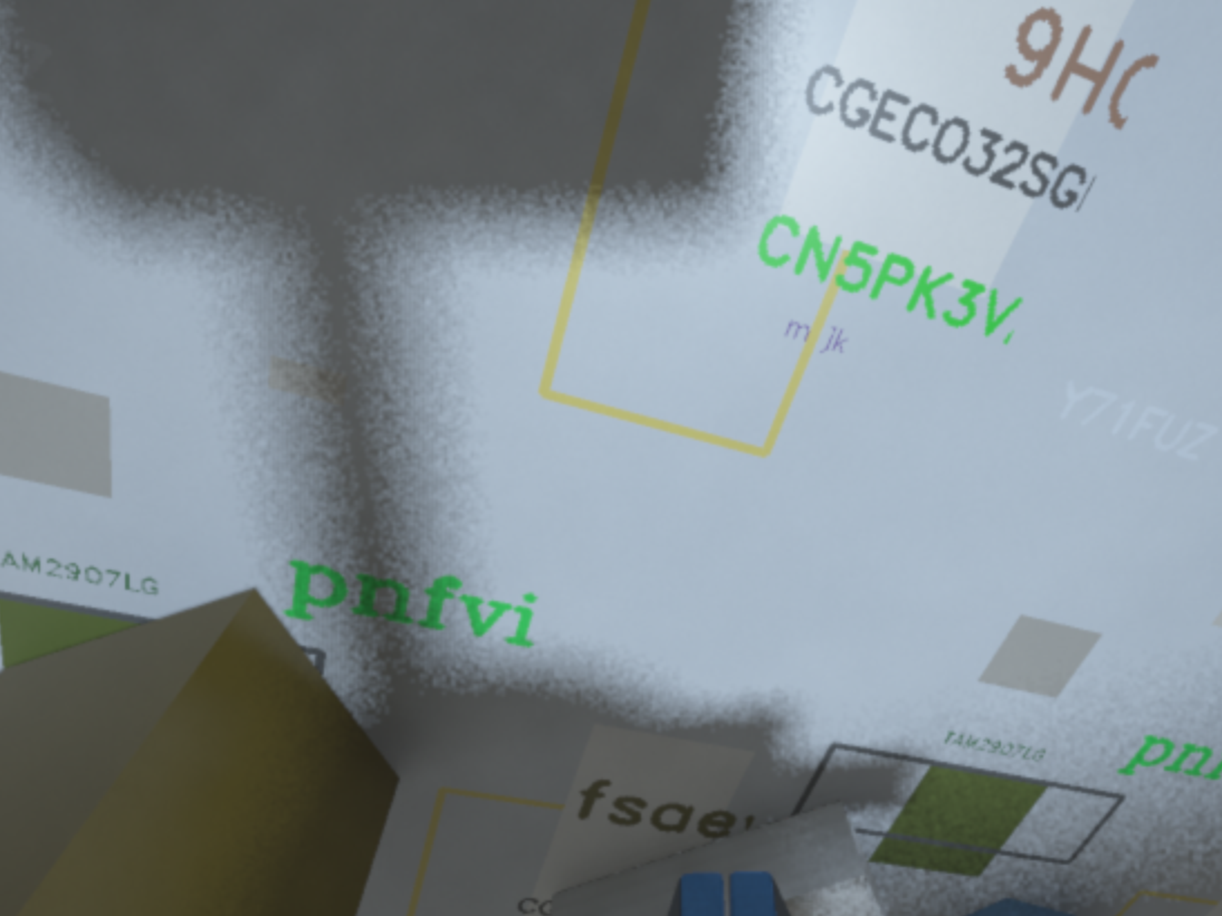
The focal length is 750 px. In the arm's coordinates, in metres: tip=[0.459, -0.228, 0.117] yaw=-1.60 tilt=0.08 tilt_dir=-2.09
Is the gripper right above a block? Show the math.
Block: at (637, 899)
Going straight down, the gripper lands at: (703, 714)
Gap right in the picture ≈ -0.015 m
Gap up in the picture ≈ -0.042 m
Picture right, in the arm's axes = (cos(yaw), sin(yaw)) = (cos(-1.60), sin(-1.60)) = (-0.029, -1.000)
Picture up, in the arm's axes = (-sin(yaw), cos(yaw)) = (1.000, -0.029)
Move = gap right × picture right + gap up × picture up = -0.015 × (-0.029, -1.000) + (-0.042) × (1.000, -0.029) = (-0.042, 0.016) m
Target = tip + move = (0.459, -0.228) + (-0.042, 0.016) = (0.417, -0.212) m
Distance to move = √((-0.042)² + 0.016²) = 0.045 m
Lined up (within 0.02 m)? 0.045 ≥ 0.02, so no
